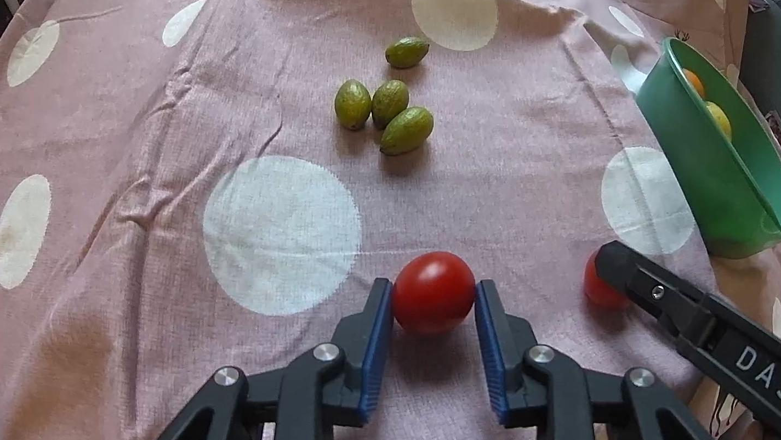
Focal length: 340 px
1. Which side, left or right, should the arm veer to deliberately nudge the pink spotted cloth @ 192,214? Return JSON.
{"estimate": "left"}
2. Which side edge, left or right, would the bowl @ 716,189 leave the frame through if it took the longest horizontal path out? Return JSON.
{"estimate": "left"}
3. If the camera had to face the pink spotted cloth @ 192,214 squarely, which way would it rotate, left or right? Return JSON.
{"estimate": "left"}
